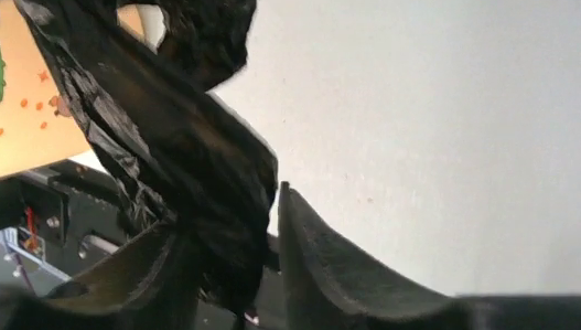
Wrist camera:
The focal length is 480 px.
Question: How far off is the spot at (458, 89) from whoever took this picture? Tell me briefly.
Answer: About 0.32m.

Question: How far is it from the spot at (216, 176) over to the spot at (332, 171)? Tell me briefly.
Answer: It's about 0.26m.

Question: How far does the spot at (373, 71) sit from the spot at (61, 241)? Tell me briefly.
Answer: Around 0.44m, point to point.

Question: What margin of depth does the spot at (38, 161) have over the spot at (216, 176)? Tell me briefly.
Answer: 0.26m behind.

